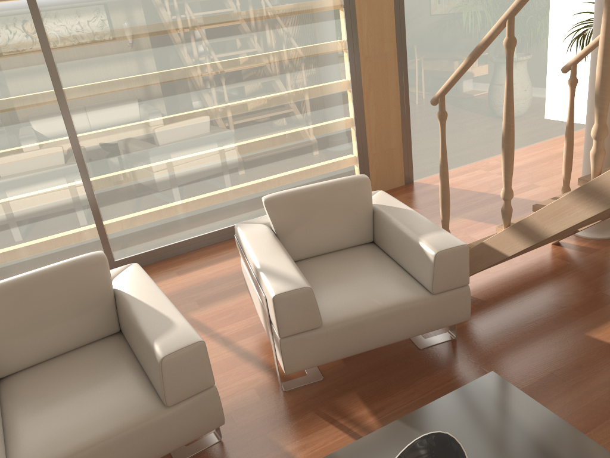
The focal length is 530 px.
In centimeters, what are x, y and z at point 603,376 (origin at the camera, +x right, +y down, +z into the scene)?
(127, 62, 224)

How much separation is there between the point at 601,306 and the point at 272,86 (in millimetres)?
2603

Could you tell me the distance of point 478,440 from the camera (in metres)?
1.63

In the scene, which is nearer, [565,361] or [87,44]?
[565,361]

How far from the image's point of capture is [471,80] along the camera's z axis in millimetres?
4797

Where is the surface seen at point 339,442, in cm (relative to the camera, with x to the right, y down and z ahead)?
(14, 85, 209)

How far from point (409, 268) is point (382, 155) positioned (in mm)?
2274

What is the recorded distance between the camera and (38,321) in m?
2.14

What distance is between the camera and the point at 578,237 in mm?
3414

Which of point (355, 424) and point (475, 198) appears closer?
point (355, 424)

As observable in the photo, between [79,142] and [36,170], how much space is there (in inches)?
12.7

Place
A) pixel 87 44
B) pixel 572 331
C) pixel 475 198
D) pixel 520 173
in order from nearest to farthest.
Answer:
1. pixel 572 331
2. pixel 87 44
3. pixel 475 198
4. pixel 520 173

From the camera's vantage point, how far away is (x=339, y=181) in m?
2.76

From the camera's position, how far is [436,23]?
445 cm

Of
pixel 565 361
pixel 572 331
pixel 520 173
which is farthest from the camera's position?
pixel 520 173

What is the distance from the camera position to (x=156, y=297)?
2172mm

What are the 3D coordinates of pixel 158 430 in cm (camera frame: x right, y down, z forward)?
(-51, 70, 184)

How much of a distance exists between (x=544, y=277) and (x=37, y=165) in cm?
319

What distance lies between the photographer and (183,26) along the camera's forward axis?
3.54 meters

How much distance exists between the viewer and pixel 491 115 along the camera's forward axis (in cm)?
503

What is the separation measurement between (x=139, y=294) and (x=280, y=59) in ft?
7.68

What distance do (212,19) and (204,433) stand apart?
275 cm

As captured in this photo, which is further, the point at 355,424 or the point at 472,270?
the point at 472,270
